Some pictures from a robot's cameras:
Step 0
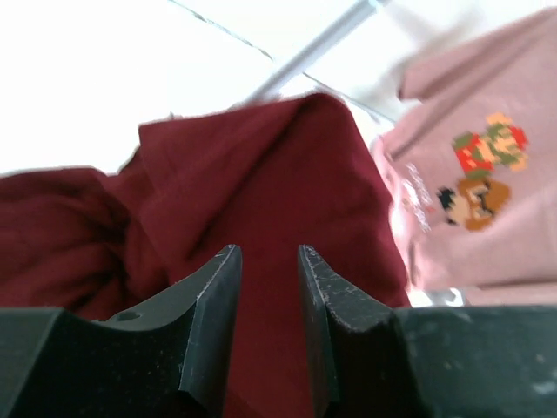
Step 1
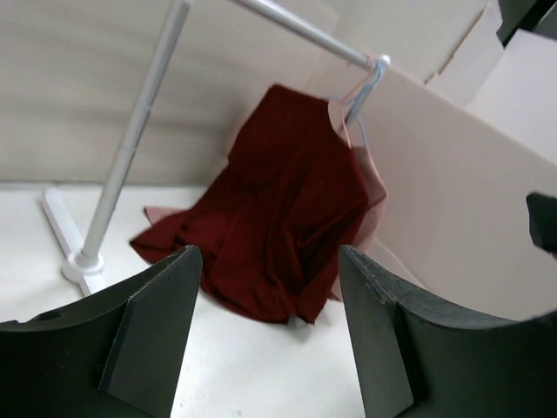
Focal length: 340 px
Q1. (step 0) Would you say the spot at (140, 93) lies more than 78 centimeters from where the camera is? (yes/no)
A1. No

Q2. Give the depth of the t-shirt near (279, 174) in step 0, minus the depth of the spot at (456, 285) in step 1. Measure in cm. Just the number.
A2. -62.7

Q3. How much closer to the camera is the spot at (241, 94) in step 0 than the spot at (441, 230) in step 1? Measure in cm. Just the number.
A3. 34.1

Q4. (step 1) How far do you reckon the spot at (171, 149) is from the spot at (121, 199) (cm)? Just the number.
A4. 17.9

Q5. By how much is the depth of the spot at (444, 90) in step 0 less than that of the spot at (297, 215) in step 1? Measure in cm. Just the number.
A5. 13.5

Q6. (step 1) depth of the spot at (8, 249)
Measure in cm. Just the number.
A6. 53.2

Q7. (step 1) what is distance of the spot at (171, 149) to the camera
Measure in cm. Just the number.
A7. 84.9

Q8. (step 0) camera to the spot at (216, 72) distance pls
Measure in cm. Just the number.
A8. 46.2

